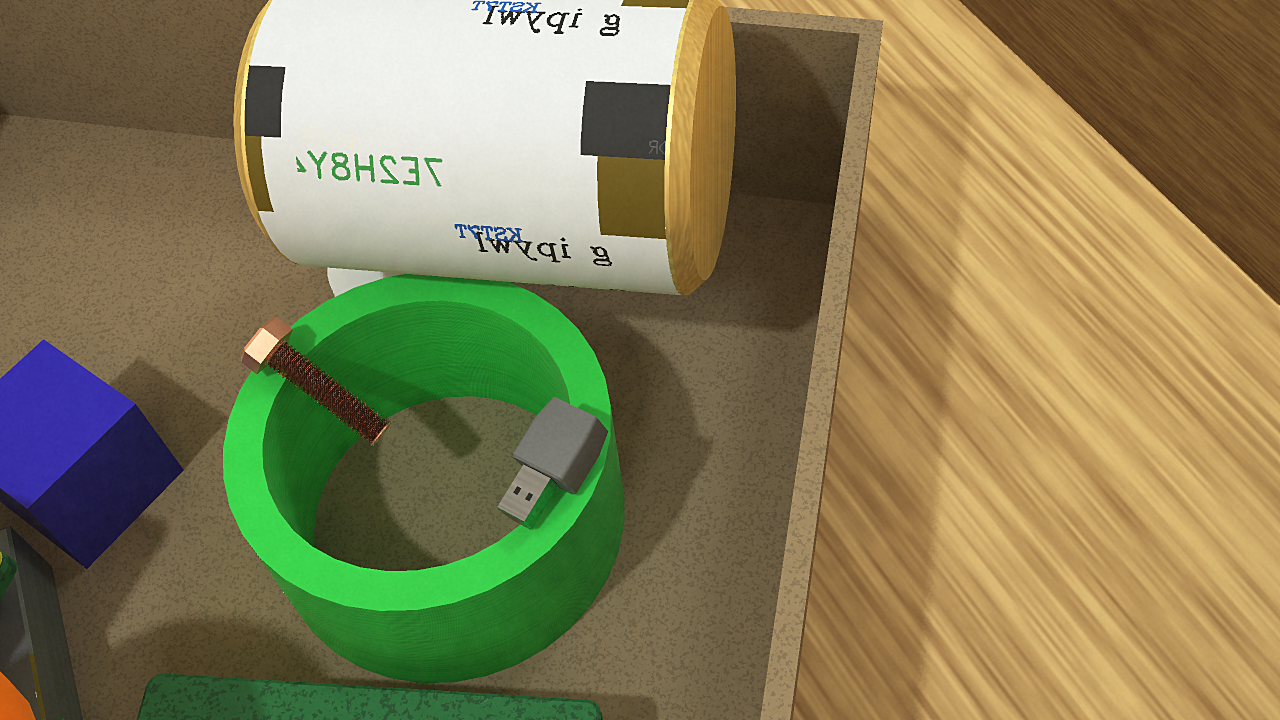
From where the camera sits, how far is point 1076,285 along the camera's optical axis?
0.402m

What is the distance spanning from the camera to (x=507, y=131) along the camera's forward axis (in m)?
0.300

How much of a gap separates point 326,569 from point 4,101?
24.6cm

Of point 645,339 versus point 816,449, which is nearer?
point 816,449

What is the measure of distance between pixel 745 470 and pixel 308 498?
119 millimetres

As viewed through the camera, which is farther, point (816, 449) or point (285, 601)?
point (285, 601)

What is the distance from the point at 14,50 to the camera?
17.04 inches

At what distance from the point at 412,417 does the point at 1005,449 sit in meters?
0.168

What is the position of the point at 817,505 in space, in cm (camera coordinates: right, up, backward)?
(3.8, -3.1, -28.5)

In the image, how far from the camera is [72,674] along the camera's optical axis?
13.73 inches

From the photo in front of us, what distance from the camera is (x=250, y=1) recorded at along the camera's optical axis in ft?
1.290

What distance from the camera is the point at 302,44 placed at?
312 millimetres

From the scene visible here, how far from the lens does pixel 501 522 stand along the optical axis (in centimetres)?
36.7

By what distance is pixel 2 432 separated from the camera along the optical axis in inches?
13.73

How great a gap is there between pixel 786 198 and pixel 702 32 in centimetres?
12.6

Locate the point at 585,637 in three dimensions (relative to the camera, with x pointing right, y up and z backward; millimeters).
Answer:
(-14, -72, -348)

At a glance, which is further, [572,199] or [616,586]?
[616,586]
